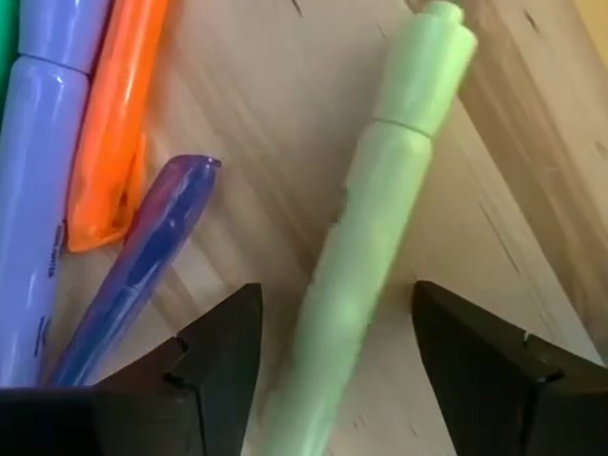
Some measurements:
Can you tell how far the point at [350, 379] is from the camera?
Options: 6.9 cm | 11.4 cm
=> 11.4 cm
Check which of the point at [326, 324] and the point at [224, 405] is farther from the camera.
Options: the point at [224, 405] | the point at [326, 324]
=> the point at [326, 324]
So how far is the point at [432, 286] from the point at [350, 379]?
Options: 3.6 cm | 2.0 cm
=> 3.6 cm
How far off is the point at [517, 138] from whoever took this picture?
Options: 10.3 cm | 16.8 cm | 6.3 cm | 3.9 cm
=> 10.3 cm
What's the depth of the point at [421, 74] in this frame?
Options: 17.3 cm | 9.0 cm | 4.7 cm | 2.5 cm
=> 9.0 cm
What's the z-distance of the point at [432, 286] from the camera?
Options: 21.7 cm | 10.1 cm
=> 10.1 cm
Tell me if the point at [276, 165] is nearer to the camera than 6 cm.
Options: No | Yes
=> No
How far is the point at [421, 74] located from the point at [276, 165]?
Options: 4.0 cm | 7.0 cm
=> 4.0 cm
